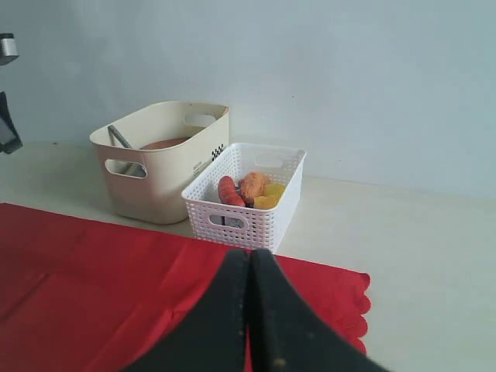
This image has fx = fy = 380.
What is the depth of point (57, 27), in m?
0.851
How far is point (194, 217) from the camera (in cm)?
56.2
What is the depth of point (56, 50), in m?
0.886
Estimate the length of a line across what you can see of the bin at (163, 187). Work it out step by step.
Actual span ~ 23.4 cm
Edges: (105, 183), (228, 141)
Apparent span = sqrt((228 - 105)**2 + (183 - 141)**2) = 130 px
